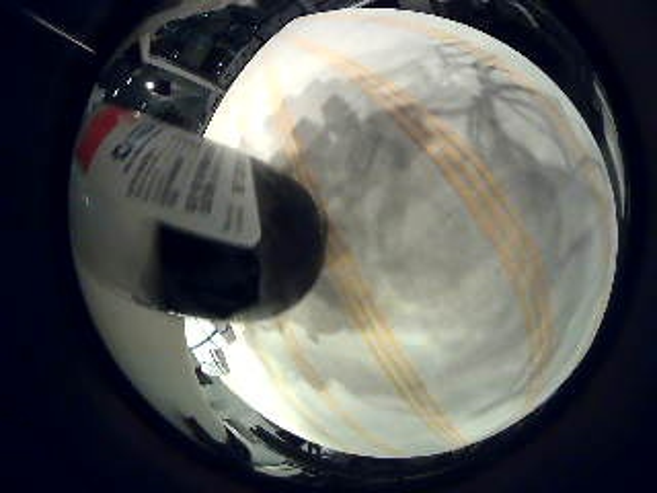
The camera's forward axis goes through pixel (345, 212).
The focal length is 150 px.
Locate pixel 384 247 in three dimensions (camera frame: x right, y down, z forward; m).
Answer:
(0.015, 0.018, 0.061)

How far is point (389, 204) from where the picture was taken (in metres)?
0.063

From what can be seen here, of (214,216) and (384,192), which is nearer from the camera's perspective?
(214,216)

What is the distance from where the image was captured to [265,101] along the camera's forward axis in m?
0.151

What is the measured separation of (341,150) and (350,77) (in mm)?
61

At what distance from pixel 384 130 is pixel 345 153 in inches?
0.89

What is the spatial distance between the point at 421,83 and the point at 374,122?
0.114ft

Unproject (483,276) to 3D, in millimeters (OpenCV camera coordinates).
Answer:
(48, 26, 41)

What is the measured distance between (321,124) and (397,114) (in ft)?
0.158

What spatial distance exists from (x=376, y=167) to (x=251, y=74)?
0.434 meters

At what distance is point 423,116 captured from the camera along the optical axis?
0.201 ft

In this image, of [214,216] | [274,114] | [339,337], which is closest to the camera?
[214,216]

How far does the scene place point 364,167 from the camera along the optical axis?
72mm

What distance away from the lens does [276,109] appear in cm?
13.0

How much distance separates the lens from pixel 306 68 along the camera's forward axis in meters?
0.123

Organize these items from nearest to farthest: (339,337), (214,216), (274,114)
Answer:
(214,216)
(339,337)
(274,114)

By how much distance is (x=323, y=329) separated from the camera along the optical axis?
0.067 metres

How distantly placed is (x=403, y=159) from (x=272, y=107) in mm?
151

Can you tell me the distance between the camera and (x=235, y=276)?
34 mm

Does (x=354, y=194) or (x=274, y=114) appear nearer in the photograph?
(x=354, y=194)

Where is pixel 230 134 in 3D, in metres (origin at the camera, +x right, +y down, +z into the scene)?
(-0.192, -0.111, 0.199)

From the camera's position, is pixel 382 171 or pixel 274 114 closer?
pixel 382 171

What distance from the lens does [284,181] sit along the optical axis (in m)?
0.068
